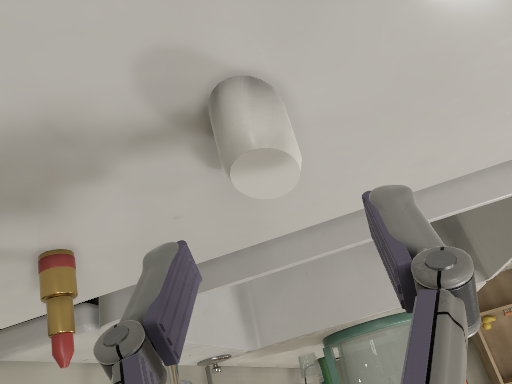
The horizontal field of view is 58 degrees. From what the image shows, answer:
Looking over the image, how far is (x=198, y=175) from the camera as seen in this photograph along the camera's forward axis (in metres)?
0.243

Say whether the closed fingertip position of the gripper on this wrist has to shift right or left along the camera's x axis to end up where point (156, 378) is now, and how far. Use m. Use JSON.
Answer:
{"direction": "left", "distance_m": 0.029}

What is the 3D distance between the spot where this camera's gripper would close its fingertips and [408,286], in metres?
0.038

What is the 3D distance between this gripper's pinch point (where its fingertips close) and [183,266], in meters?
0.027

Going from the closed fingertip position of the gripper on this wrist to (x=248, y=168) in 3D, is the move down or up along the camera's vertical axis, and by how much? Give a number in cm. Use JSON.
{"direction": "up", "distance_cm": 2.8}

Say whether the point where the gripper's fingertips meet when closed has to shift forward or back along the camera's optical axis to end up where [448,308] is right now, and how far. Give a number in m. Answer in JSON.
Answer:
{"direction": "back", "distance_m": 0.043}

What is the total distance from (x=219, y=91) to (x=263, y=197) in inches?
2.15

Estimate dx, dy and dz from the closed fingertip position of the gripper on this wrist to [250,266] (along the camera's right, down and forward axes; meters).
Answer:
(-0.011, 0.049, 0.294)

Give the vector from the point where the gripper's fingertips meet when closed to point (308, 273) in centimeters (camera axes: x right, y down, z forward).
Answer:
(10.2, 14.9, 82.7)

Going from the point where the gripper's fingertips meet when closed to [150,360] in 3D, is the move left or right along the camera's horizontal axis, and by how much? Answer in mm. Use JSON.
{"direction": "left", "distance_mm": 31}

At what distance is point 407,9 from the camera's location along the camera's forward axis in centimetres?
16.9

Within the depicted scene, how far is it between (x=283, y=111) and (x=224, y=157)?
33 millimetres

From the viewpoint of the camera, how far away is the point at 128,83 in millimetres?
168

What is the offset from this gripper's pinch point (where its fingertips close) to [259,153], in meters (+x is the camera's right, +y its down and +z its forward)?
(-0.005, -0.033, 0.045)

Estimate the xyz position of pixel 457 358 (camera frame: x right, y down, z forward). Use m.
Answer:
(0.034, 0.028, 0.078)

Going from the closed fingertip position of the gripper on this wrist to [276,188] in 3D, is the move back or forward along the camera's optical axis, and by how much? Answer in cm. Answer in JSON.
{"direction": "forward", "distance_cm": 7.7}

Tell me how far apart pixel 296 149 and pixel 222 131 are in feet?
0.104

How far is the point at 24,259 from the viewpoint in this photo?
284 mm

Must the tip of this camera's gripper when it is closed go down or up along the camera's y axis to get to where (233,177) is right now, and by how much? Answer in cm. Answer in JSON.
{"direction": "up", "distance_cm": 2.5}

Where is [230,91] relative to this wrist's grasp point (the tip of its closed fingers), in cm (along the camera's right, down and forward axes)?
(-1.6, -5.7, 4.8)
